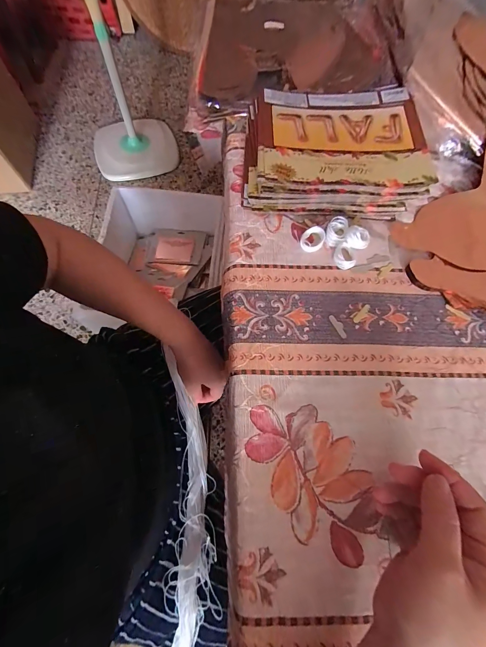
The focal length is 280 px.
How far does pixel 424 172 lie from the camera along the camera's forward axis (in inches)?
12.63

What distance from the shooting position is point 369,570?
0.226 metres

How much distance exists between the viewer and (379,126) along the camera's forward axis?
1.145ft

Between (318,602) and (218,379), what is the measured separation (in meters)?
0.244

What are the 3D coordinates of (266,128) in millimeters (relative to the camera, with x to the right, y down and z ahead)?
(29, -243, 346)

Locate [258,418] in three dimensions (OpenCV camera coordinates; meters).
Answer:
(0.015, 0.090, 0.264)

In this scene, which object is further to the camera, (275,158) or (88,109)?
(88,109)

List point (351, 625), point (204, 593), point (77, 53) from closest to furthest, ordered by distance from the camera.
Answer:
point (351, 625) < point (204, 593) < point (77, 53)

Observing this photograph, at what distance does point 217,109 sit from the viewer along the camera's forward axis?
40.7cm

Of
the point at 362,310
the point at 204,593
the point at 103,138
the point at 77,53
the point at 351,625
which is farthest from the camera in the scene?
the point at 77,53

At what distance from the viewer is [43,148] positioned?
1.203 m

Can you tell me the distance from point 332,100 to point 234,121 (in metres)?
0.134

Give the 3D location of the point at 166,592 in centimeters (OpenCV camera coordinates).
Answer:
(-9.5, 33.4, 34.4)

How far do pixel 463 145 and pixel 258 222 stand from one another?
29.1cm

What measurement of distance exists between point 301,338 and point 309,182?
181 mm

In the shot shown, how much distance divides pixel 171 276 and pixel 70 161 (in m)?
0.792

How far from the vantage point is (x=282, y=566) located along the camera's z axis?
225mm

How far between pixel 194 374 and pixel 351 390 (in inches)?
8.08

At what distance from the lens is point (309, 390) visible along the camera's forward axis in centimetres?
27.6

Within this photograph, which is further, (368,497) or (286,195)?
(286,195)

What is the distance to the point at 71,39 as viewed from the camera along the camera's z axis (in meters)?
1.560

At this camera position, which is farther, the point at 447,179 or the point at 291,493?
the point at 447,179

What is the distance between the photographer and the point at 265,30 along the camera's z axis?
0.424 m
